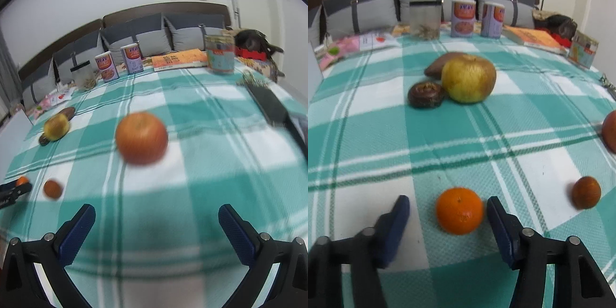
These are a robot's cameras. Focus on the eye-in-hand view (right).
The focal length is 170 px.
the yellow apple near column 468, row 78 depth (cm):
16.2
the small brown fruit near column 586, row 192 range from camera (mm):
106
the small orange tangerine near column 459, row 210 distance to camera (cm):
9.9
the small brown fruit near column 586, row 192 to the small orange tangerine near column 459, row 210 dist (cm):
11.5
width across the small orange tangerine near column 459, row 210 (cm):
3.2
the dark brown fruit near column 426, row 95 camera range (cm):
17.7
